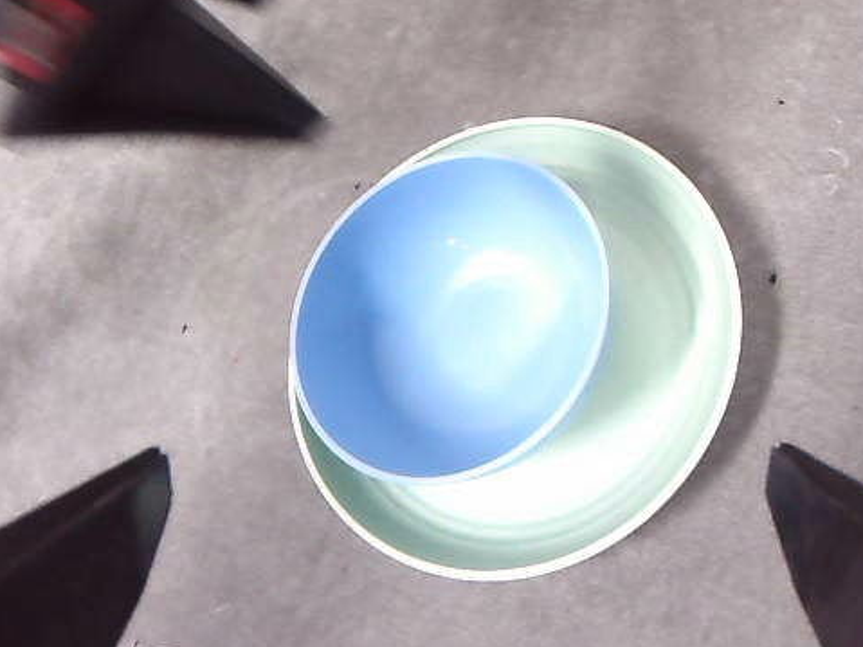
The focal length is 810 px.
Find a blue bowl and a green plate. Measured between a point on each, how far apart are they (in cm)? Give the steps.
Blue bowl: at (447, 332), depth ~ 37.0 cm
Green plate: at (548, 512), depth ~ 32.5 cm
Offset across the image ~ 8.1 cm
Depth offset = 37.0 - 32.5 = 4.5 cm
Distance = sqrt(offset across the image**2 + depth offset**2) = sqrt(8.1**2 + 4.5**2) = 9.3 cm
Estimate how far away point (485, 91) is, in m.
0.419
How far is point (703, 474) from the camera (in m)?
0.308
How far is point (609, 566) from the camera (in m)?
0.309
